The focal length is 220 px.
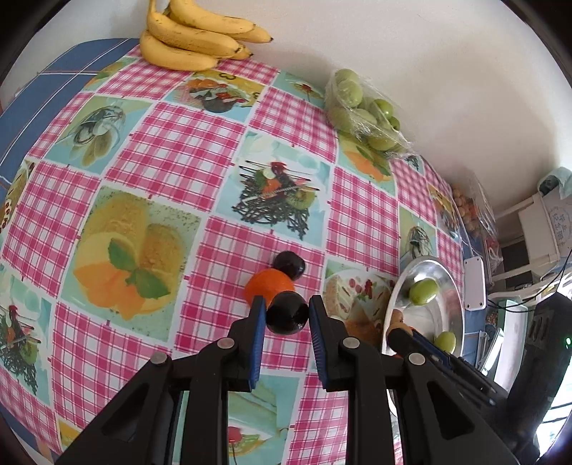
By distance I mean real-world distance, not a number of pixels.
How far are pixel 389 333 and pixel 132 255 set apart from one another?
0.747 ft

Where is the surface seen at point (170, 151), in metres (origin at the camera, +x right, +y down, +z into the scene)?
(-0.120, -0.099, 0.192)

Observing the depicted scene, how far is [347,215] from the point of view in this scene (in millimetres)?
259

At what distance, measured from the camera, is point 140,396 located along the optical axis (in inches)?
1.90

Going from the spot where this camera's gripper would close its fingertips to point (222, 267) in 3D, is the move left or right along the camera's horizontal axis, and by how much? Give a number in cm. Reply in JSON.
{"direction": "left", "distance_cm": 5.4}

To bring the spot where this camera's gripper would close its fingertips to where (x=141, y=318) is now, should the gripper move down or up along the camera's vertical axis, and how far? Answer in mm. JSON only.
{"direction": "down", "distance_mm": 25}

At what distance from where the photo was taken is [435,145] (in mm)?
385

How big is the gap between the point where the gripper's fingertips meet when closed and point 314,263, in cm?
9.8

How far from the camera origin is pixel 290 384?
17.6 cm

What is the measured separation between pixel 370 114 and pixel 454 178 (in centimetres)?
34.7

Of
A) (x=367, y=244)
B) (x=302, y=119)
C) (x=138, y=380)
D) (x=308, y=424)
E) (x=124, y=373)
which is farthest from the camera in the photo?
(x=302, y=119)

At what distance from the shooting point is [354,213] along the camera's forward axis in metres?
0.265

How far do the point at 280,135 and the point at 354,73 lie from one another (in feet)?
0.619

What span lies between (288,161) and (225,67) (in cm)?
22.1

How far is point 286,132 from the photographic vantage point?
25.7 cm

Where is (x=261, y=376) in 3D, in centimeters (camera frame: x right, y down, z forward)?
(-2.1, 11.6, 16.9)

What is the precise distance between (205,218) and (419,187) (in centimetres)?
39.4

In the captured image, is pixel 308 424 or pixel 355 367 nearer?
pixel 355 367

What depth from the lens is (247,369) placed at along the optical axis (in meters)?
0.069

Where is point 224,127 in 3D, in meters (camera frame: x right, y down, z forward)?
(-0.071, -0.139, 0.224)

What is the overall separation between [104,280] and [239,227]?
137 mm

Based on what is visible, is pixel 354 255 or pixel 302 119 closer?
pixel 354 255

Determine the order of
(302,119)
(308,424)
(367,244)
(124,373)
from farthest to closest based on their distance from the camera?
1. (302,119)
2. (367,244)
3. (308,424)
4. (124,373)

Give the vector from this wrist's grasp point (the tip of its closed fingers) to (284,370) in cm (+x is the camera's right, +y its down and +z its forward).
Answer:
(0.0, 8.0, 4.8)

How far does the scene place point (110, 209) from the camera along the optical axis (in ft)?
0.505

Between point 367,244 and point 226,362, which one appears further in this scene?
point 367,244

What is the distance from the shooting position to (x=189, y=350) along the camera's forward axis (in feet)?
0.504
